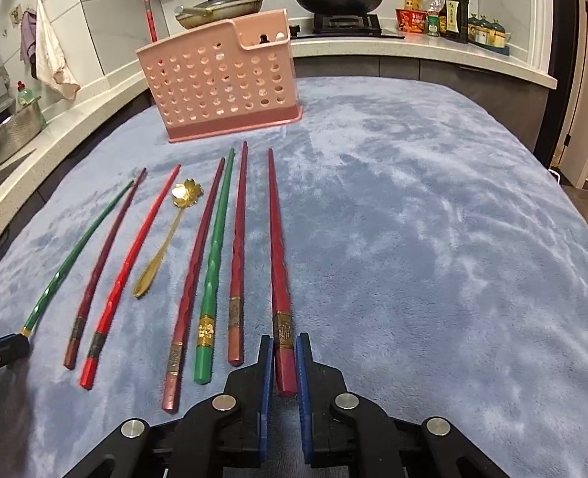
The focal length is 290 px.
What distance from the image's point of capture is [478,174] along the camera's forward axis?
8.65 inches

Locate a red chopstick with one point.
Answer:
[277, 261]

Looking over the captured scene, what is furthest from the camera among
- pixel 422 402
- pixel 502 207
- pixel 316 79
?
pixel 316 79

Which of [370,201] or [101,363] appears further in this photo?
[370,201]

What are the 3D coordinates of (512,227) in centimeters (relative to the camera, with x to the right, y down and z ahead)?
(16.0, -1.4, 17.5)

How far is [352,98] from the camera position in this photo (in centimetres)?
37.9

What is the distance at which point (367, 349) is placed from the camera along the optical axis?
13.5cm

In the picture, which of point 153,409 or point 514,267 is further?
point 514,267

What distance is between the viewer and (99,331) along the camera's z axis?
15.7 centimetres

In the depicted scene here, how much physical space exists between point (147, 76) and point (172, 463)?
1.298 ft

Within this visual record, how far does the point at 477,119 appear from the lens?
1.036ft

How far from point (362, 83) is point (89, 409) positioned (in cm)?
55.2

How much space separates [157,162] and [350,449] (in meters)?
0.357

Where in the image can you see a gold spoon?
(162, 247)

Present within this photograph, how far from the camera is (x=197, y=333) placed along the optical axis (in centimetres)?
15.6

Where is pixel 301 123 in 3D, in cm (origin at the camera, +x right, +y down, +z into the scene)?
(1.0, -13.5, 32.8)

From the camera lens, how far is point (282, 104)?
329 mm

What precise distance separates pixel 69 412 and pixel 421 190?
0.968 ft

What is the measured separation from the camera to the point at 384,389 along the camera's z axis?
11.9cm
